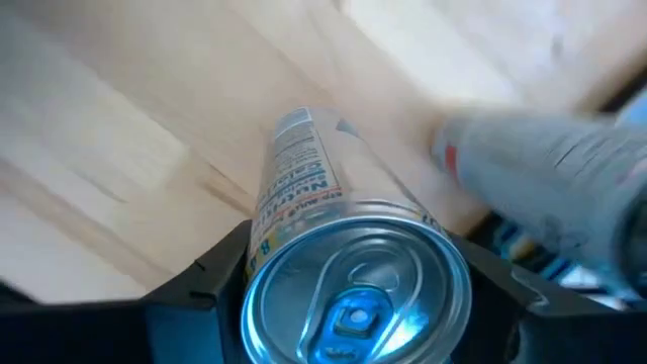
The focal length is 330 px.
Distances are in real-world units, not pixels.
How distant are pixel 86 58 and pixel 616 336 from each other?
288mm

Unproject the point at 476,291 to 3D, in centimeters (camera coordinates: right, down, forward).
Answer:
(3.5, 2.5, 7.4)

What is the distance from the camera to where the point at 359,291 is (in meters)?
0.072

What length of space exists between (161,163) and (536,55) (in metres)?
0.283

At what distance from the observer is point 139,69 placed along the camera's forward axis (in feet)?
0.736

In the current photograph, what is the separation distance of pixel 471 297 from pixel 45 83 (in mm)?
287

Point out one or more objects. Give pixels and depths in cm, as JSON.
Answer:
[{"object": "silver-grey soda can", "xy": [348, 252], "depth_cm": 6.9}]

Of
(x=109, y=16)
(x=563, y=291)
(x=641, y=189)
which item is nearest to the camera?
(x=563, y=291)

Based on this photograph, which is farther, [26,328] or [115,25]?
[115,25]

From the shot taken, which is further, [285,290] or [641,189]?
[641,189]

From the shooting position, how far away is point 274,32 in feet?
0.725

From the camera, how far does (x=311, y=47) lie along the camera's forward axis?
22.4 cm

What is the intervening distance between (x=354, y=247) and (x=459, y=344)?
3.9cm

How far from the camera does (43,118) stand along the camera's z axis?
23.2 centimetres

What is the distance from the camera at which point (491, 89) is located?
0.236 metres

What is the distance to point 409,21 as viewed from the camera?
8.73 inches

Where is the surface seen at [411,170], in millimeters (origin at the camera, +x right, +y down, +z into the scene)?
(68, -9, 251)

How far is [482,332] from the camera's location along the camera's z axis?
0.072 meters
